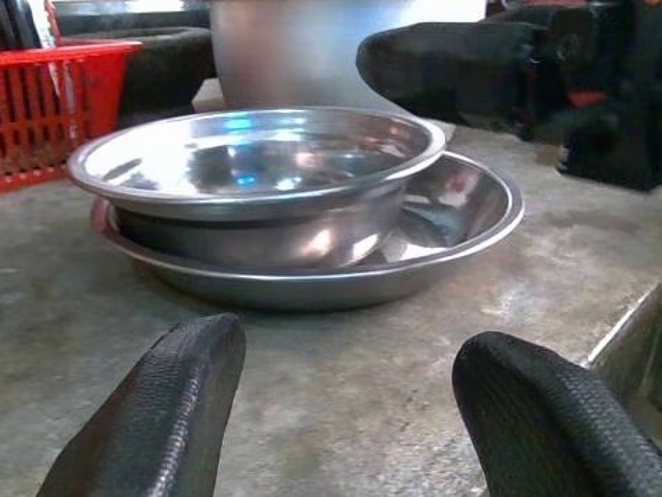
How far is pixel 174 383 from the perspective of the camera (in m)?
0.07

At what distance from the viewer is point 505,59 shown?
0.16m

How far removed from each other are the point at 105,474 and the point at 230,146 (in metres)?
0.26

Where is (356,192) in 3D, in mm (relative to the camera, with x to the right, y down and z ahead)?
(9, -18, 192)

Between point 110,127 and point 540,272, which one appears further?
point 110,127

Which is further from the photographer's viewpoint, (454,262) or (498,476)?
(454,262)

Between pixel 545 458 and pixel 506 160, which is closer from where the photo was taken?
pixel 545 458

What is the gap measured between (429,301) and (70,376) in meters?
0.13

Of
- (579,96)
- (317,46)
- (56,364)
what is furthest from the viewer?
(317,46)

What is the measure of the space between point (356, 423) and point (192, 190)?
0.17 meters

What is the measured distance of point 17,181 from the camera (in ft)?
1.23

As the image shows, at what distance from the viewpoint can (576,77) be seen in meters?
0.15

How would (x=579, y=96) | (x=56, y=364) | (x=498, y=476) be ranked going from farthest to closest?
(x=56, y=364)
(x=579, y=96)
(x=498, y=476)

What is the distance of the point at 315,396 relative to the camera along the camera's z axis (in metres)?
0.17

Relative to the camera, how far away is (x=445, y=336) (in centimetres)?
19.9

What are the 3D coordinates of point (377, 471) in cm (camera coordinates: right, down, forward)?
(1.2, 5.7, 14.1)

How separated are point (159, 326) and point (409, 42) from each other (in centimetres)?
13.2

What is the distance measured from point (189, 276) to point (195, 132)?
0.12 meters

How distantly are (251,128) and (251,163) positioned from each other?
19mm

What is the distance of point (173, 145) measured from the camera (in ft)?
0.95

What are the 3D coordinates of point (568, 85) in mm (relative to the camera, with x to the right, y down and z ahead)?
(62, -42, 151)

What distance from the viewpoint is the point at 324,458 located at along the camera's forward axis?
0.476 feet

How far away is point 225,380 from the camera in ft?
0.29
